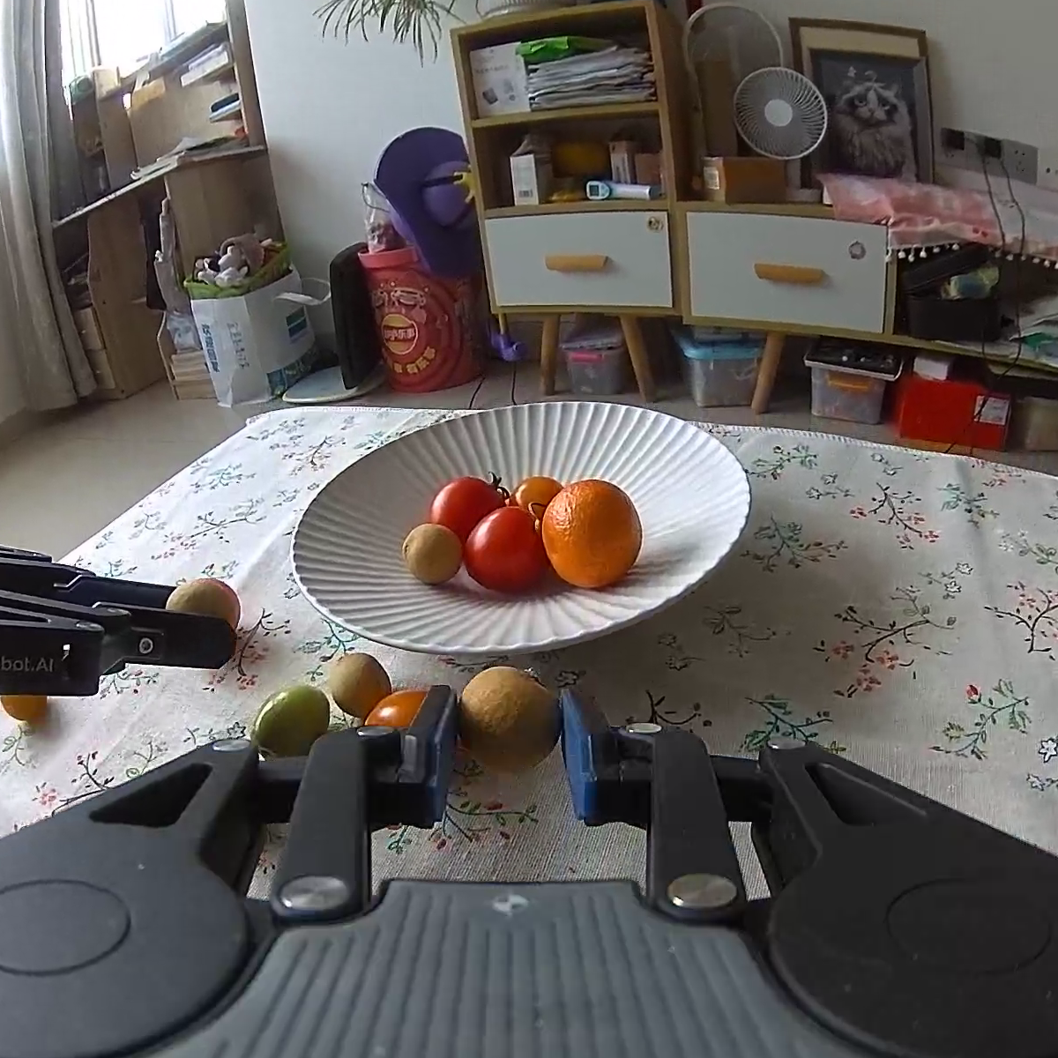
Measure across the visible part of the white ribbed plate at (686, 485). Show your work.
Physical size ≈ 19.7 cm
Edges: (295, 568), (747, 490)
Size in the image = √((747 - 295)² + (568 - 490)²) = 459 px
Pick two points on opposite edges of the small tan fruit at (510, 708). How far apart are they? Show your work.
Physical size ≈ 2.3 cm
Edges: (510, 667), (510, 771)
Size in the image = 771 - 667 = 104 px
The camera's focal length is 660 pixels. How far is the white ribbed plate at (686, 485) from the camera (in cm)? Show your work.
Depth = focal length · physical size / size in the image = 660 · 19.7 / 459 = 28.3 cm
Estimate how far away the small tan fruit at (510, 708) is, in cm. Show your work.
Depth = focal length · physical size / size in the image = 660 · 2.3 / 104 = 14.6 cm
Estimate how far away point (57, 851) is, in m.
0.051
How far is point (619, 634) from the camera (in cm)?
26.9
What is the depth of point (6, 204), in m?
1.482
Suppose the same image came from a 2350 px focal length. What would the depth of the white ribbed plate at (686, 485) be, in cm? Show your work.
Depth = focal length · physical size / size in the image = 2350 · 19.7 / 459 = 100.9 cm
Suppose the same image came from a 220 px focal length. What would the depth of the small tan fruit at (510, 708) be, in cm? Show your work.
Depth = focal length · physical size / size in the image = 220 · 2.3 / 104 = 4.9 cm
